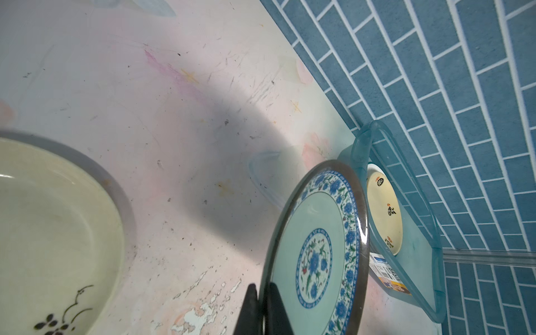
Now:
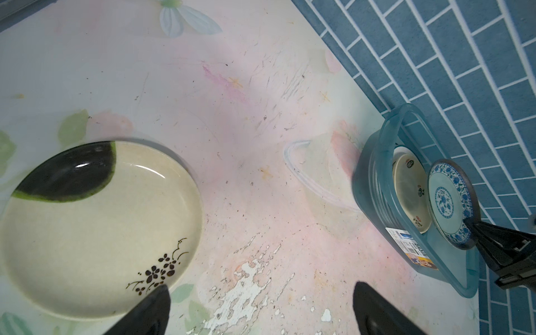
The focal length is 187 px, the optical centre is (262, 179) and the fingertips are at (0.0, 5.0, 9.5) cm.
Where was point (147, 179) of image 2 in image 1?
[27, 196]
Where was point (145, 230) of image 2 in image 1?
[14, 278]
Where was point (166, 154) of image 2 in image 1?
[68, 160]
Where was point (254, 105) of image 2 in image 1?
[213, 105]
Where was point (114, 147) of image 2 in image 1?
out of view
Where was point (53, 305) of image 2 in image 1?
out of view
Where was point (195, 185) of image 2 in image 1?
[114, 206]
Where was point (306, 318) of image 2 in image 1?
out of view
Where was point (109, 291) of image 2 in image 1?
out of view
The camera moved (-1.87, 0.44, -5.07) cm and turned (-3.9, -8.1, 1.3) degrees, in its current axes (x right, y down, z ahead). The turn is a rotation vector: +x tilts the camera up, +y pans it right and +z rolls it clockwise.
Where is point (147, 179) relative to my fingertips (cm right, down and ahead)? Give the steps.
In image 1: (27, 196)
Lens distortion: small
With the camera's turn undone = (27, 196) rotated by (3.9, 8.1, -1.3) degrees = (86, 186)
Disparity in x = 86 - 147 = -61 px
Pixels from centre = 86 - 262 = -176 px
Depth = (focal length * move right - pixels from centre * move ahead) / disparity = (187 * (-1.87) - (-176) * (-5.07)) / (-61) = (-349.69 - 892.32) / (-61) = -1242.01 / (-61) = 20.4 cm
Right of the camera = (x - centre x) * depth / focal length = (147 - 262) * 20.4 / 187 = -12.5 cm
Down from the camera = (y - centre y) * depth / focal length = (179 - 179) * 20.4 / 187 = 0.0 cm
Offset = (right, down, depth) - fingertips = (-12.5, 0.0, 20.4) - (0.0, 5.0, 9.5) = (-12.5, -5.0, 10.9) cm
Between the fingers? no
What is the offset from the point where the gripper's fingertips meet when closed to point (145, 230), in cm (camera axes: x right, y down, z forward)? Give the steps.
In image 1: (14, 278)
Lens distortion: small
With the camera's turn undone = (14, 278) rotated by (3.9, 8.1, -1.3) degrees = (83, 254)
Disparity in x = 83 - 145 = -62 px
Pixels from centre = 83 - 262 = -179 px
Depth = (focal length * move right - pixels from centre * move ahead) / disparity = (187 * (-1.87) - (-179) * (-5.07)) / (-62) = (-349.69 - 907.53) / (-62) = -1257.22 / (-62) = 20.3 cm
Right of the camera ~ -12.6 cm
Down from the camera ~ 5.1 cm
Offset = (right, down, depth) - fingertips = (-12.6, 5.1, 20.3) - (0.0, 5.0, 9.5) = (-12.6, 0.1, 10.8) cm
Between the fingers? no
